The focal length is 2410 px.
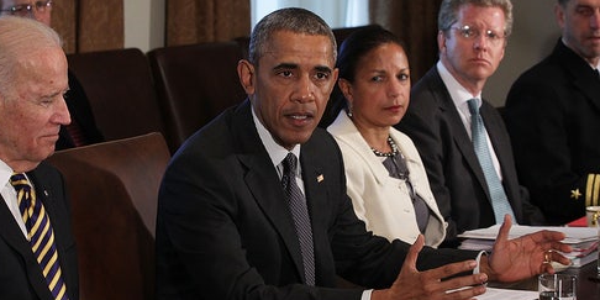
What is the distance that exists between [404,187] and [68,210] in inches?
75.4

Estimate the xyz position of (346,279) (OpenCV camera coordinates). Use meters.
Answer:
(0.12, 0.32, 5.98)

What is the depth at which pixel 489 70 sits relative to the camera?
26.1 ft

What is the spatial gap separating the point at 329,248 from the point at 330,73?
1.33ft

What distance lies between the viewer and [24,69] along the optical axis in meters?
4.47

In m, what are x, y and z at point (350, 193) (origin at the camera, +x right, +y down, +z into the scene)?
(0.13, 0.12, 6.41)

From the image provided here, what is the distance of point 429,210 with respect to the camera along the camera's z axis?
6850 millimetres

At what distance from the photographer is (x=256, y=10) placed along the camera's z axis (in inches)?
449

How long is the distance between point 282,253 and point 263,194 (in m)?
0.14

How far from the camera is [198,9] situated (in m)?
10.4

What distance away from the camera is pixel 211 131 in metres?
5.35

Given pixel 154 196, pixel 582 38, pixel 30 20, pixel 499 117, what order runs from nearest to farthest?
pixel 30 20
pixel 154 196
pixel 499 117
pixel 582 38

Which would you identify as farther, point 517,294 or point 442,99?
point 442,99

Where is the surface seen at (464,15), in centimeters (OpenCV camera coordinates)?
(55, -45, 811)

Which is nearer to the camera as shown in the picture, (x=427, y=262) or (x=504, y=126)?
(x=427, y=262)

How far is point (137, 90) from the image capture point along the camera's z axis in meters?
9.10

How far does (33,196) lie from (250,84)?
1033mm

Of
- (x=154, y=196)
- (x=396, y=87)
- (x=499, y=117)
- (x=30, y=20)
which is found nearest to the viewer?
(x=30, y=20)

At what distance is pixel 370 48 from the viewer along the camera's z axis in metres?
6.74

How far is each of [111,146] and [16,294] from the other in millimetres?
1158

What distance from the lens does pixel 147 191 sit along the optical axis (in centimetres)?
553

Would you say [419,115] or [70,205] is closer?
[70,205]

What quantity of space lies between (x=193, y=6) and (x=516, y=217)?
111 inches
